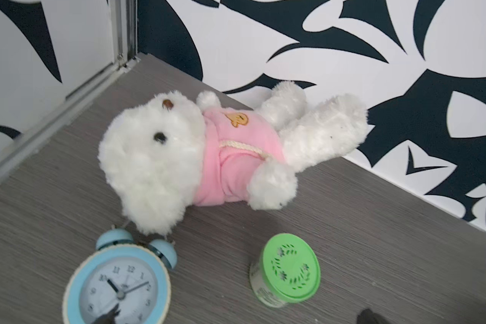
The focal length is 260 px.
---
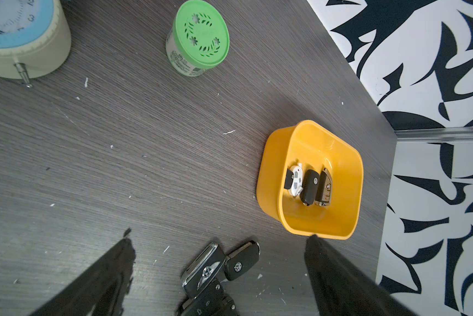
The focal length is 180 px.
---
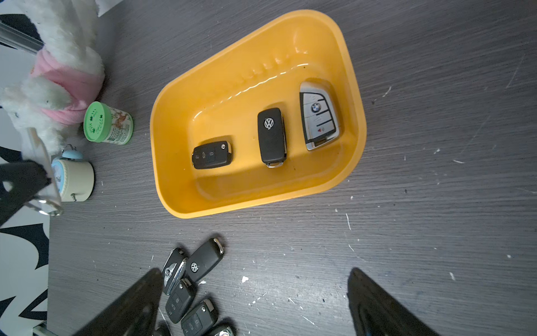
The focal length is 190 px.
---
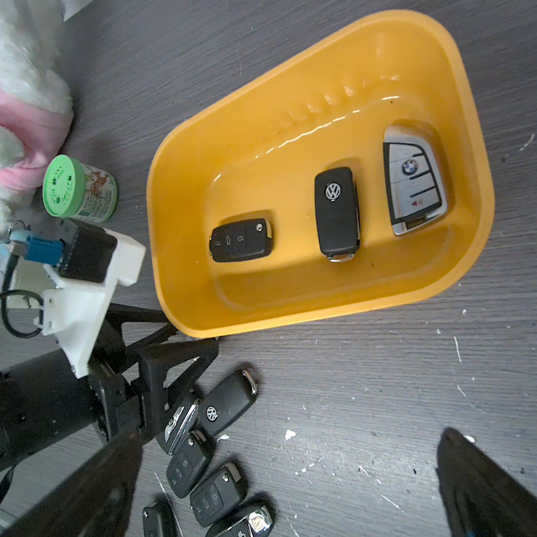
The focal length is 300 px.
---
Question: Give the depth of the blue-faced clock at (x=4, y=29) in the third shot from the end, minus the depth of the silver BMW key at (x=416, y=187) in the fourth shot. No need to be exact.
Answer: -0.08 metres

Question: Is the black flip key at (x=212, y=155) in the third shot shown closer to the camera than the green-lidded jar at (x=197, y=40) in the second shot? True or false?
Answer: false

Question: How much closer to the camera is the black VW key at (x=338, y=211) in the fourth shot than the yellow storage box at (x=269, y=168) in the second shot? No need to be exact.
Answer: 0.06 metres

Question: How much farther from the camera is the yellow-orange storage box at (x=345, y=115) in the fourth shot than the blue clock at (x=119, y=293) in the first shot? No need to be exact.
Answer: 0.04 metres

